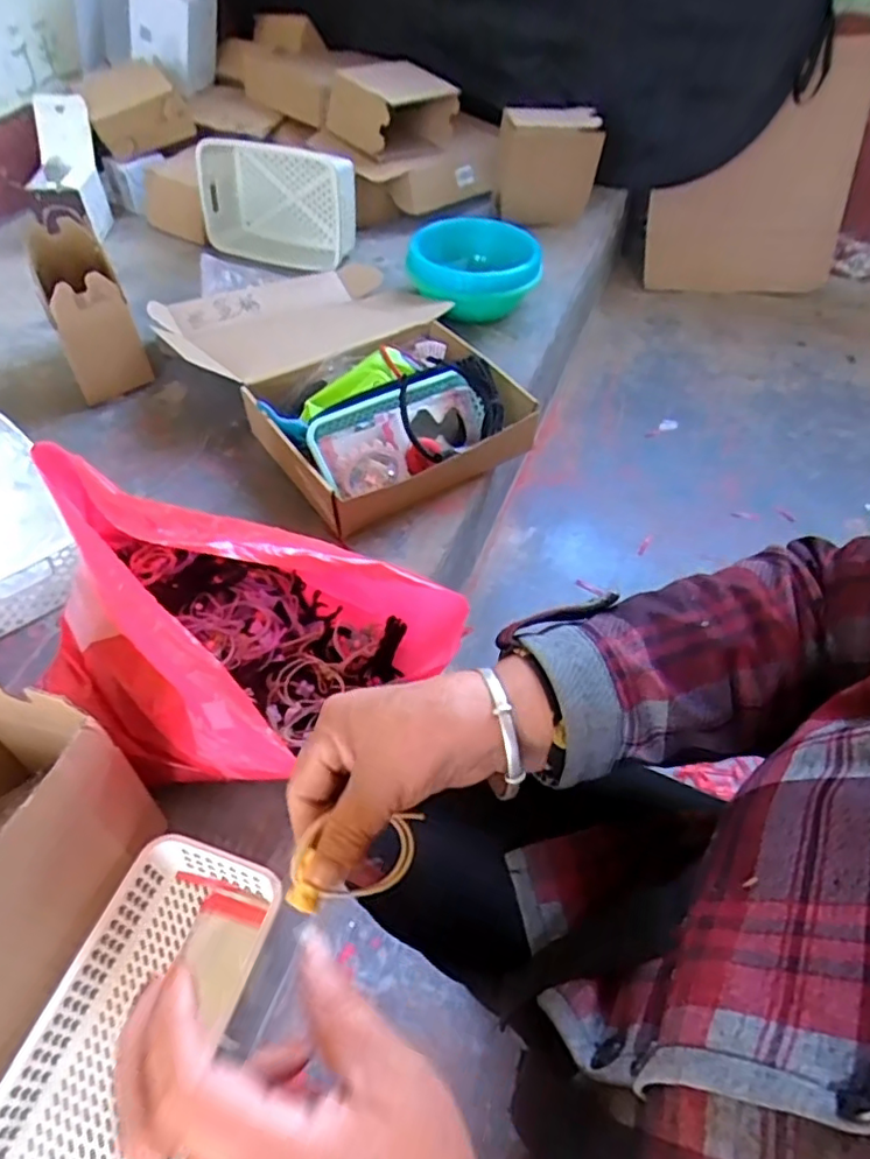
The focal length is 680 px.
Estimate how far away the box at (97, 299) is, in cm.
104.3
